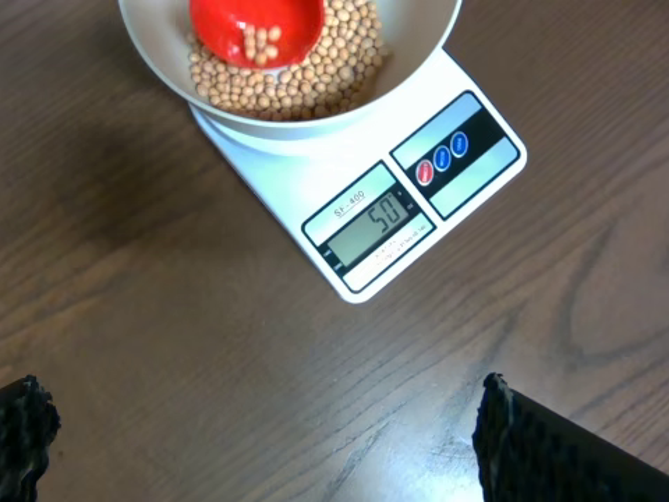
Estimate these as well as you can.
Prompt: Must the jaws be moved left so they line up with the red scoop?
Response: Yes

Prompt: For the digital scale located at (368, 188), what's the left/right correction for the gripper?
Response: Right by 2.5 inches

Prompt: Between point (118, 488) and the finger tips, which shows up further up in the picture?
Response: The finger tips

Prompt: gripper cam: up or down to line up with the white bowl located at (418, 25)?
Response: Up

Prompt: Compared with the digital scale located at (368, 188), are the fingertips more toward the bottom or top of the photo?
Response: Bottom

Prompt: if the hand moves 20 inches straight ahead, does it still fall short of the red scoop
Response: No

